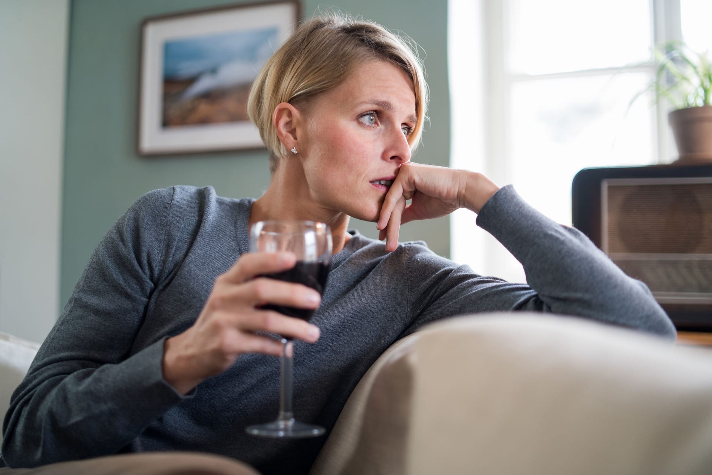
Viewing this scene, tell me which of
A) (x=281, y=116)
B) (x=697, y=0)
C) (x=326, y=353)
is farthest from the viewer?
(x=697, y=0)

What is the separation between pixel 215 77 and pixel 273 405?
1937mm

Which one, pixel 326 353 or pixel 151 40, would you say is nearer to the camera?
pixel 326 353

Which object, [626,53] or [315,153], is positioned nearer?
[315,153]

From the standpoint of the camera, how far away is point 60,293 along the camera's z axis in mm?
2740

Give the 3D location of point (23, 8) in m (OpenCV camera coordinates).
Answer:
(-1.46, -1.00, 2.61)

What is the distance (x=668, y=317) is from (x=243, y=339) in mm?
867

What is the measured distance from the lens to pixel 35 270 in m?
2.63

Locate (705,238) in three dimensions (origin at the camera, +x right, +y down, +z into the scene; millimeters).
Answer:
(704, 1, 1197)

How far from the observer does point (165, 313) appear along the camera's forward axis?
105 centimetres

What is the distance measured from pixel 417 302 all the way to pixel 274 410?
1.17ft

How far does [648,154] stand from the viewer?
2543 mm

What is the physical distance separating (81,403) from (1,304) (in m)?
2.03

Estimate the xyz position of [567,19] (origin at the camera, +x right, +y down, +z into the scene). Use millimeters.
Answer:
(954, -981, 2678)

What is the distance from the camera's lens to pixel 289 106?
128cm

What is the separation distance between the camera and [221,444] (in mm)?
1033

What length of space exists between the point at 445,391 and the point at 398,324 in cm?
60

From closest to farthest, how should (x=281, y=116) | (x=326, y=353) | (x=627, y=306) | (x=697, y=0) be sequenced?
(x=627, y=306) → (x=326, y=353) → (x=281, y=116) → (x=697, y=0)

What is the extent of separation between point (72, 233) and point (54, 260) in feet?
0.47

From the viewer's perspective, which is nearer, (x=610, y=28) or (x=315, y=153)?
(x=315, y=153)

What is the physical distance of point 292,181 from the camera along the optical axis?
1.30m

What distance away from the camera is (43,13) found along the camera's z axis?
8.91ft

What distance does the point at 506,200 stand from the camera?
1083mm
